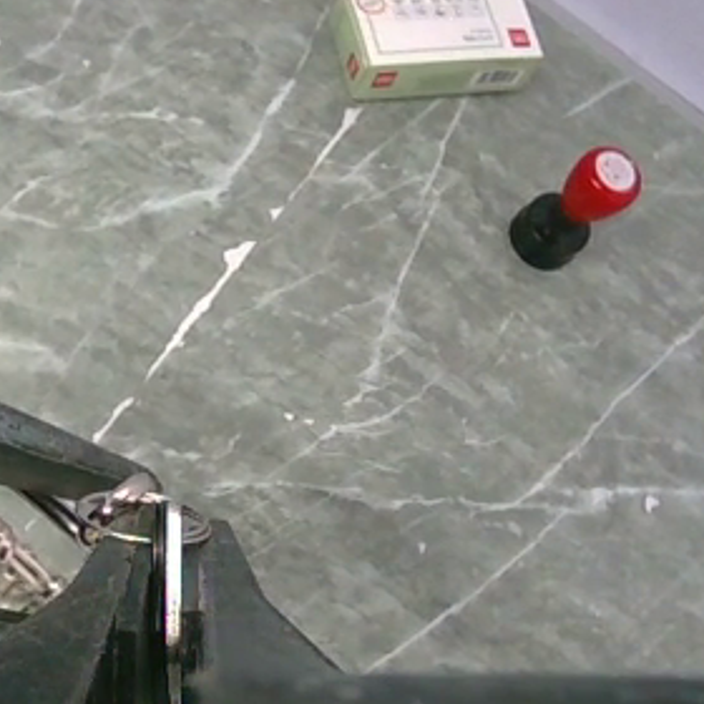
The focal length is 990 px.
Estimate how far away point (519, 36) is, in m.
0.57
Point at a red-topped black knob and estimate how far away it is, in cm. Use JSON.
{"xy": [604, 184], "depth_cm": 50.4}
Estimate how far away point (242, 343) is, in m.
0.51
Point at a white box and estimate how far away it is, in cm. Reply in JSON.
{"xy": [436, 38], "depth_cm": 55.8}
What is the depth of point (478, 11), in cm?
57.0
